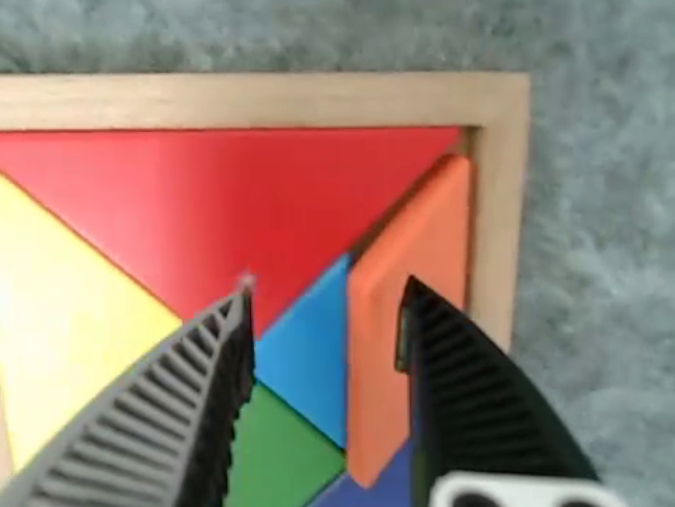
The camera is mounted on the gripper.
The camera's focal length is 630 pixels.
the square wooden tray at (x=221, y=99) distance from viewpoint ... 12.1 centimeters
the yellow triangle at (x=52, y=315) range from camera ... 12.8 centimeters
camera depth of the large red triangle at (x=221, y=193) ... 12.6 centimeters
